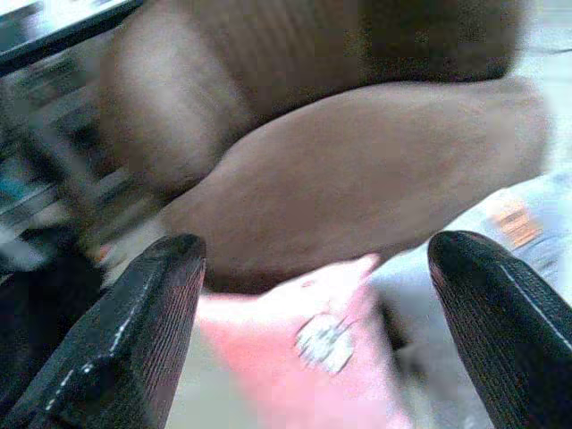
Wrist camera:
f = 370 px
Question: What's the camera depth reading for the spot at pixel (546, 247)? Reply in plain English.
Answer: The camera is 0.436 m from the spot at pixel (546, 247).

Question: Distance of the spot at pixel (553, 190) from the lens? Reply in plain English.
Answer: Approximately 0.443 m.

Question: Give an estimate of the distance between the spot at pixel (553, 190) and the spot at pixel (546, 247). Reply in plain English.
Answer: Somewhere around 0.070 m.

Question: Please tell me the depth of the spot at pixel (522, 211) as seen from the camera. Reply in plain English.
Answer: 0.432 m.

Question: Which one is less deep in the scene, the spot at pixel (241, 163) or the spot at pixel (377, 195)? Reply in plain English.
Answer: The spot at pixel (377, 195).

